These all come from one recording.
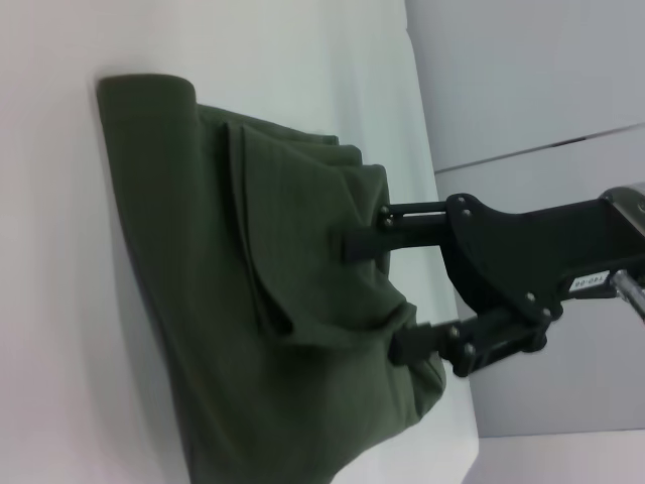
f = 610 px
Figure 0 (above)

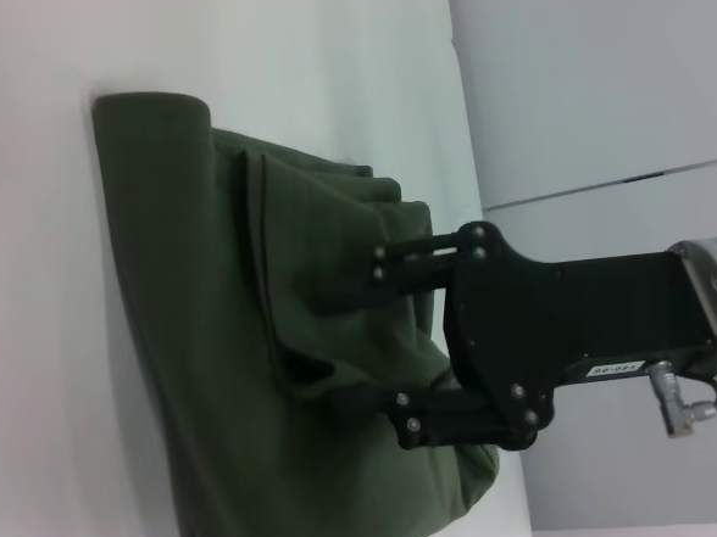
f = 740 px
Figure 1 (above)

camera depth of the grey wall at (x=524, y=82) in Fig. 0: 83 cm
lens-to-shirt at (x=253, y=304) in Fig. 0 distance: 30 cm
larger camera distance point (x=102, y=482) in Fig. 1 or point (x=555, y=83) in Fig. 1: point (x=555, y=83) in Fig. 1
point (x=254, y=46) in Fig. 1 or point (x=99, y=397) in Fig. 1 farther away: point (x=254, y=46) in Fig. 1
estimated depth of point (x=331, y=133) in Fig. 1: 47 cm
